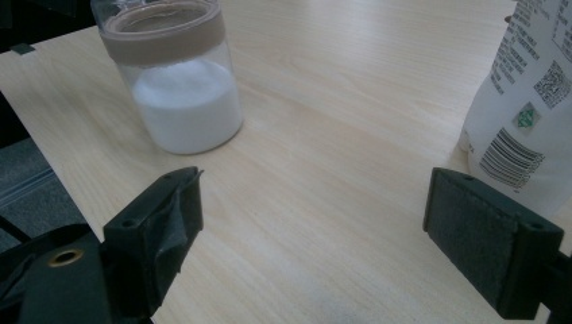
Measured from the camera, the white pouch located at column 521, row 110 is 5.8 in away.
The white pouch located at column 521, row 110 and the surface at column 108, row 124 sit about 12.5 in from each other.
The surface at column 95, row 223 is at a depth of 7.6 in.
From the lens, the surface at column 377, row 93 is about 10.7 in away.
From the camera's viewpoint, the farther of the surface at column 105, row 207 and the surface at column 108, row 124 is the surface at column 108, row 124.
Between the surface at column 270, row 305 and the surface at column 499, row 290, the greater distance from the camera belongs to the surface at column 270, row 305.
